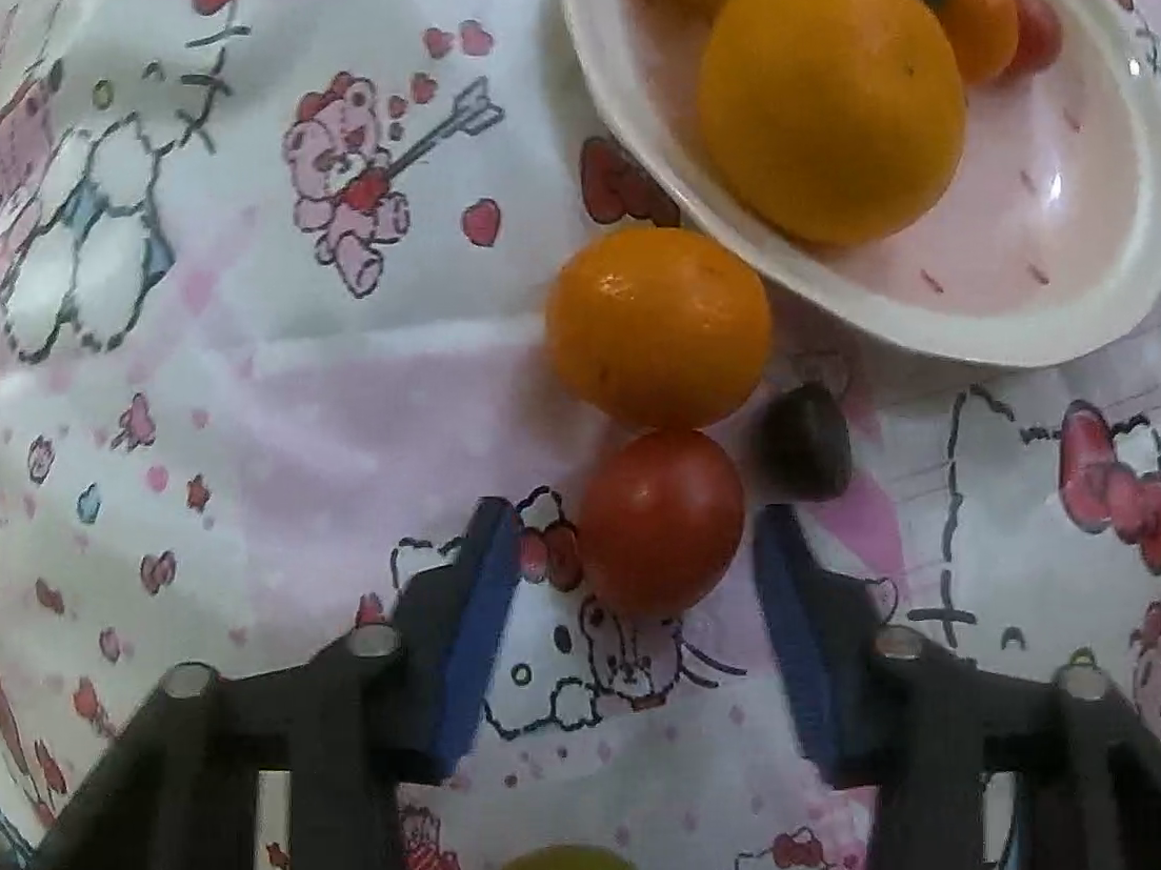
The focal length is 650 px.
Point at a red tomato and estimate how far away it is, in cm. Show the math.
Pixel: (660, 521)
Endpoints: (577, 532), (746, 515)
Size in the image = √((746 − 577)² + (532 − 515)²) = 170 px
Actual size ≈ 3.2 cm
Distance = focal length × actual size ÷ size in the image = 650 × 3.2 ÷ 170 = 12.2 cm
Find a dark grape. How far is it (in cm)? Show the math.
Pixel: (803, 441)
Endpoints: (761, 462), (847, 431)
Size in the image = √((847 − 761)² + (462 − 431)²) = 91 px
Actual size ≈ 2.0 cm
Distance = focal length × actual size ÷ size in the image = 650 × 2.0 ÷ 91 = 14.3 cm
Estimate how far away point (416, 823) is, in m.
0.104
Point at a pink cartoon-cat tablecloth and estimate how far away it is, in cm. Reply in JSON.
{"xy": [207, 267], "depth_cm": 12.0}
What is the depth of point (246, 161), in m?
0.127
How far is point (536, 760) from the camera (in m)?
0.115
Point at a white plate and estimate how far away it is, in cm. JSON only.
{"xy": [1145, 267], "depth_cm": 14.0}
